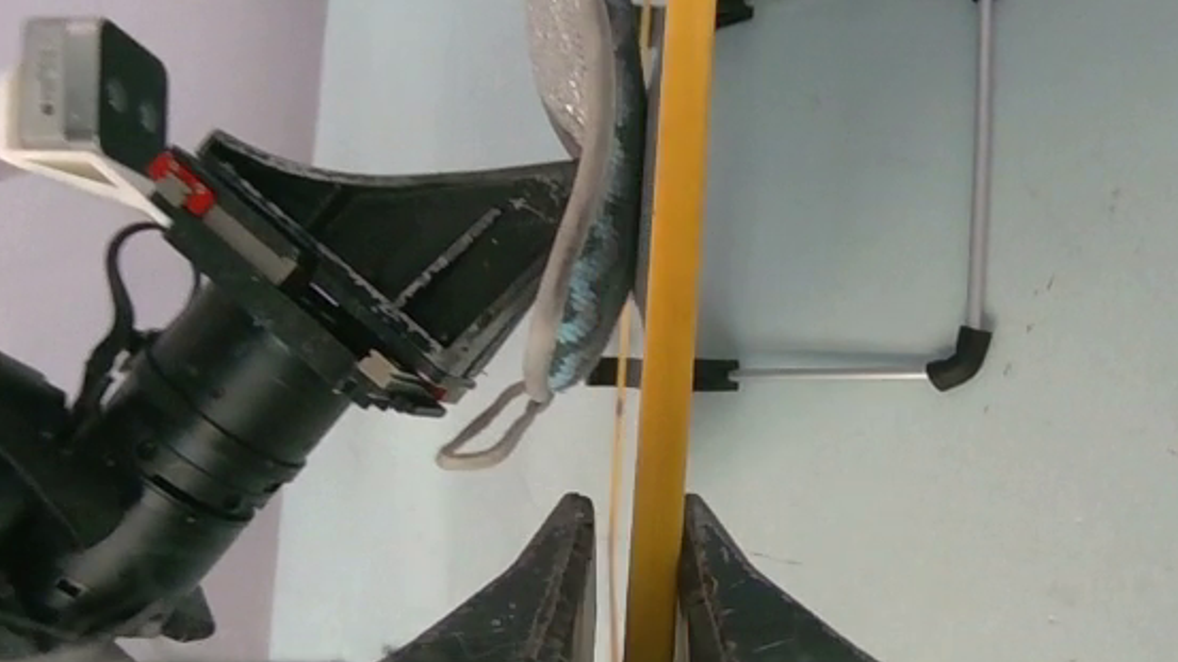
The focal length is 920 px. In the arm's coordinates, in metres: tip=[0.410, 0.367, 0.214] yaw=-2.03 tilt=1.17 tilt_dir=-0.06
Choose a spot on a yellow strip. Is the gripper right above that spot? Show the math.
Yellow strip: pixel (680, 192)
Where the gripper would land: (1058, 512)
Offset right in the image: about 0.026 m (as if seen from straight overhead; perspective puts the point's pixel left of the landing spot)
Offset up in the image: about 0.044 m
Image right, in the arm's axes = (cos(yaw), sin(yaw)) = (cos(-2.03), sin(-2.03)) = (-0.443, -0.896)
Image up, in the arm's axes = (-sin(yaw), cos(yaw)) = (0.896, -0.443)
Move = offset right * image right + offset up * image up = 0.026 * (-0.443, -0.896) + 0.044 * (0.896, -0.443) = (0.028, -0.043) m
New position = tip + move = (0.410, 0.367) + (0.028, -0.043) = (0.438, 0.324) m
Length of the move = sqrt(0.028^2 + (-0.043)^2) = 0.051 m
Lined up (within 0.02 m)? 0.051 >= 0.02, so no
